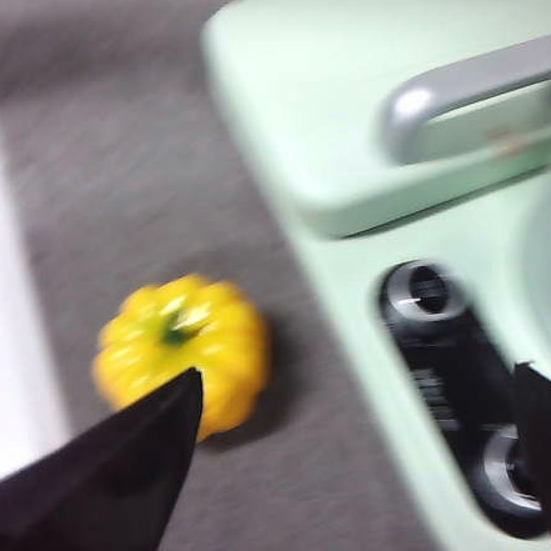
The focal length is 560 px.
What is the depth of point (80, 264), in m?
0.343
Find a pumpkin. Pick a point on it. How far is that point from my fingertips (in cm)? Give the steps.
Where the fingertips would meet: pixel (361, 384), depth ≈ 12.3 cm
Pumpkin: pixel (183, 347), depth ≈ 27.0 cm
Ahead = object depth - fingertip depth = 27.0 - 12.3 = 14.7 cm
Right of the fingertips ≈ -8.4 cm
Down from the fingertips ≈ 1.8 cm
Straight-line distance = sqrt(ahead^2 + right^2 + down^2) = sqrt(14.7^2 + (-8.4)^2 + 1.8^2) = 17.0 cm
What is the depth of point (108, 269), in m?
0.343
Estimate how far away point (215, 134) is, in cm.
40.0
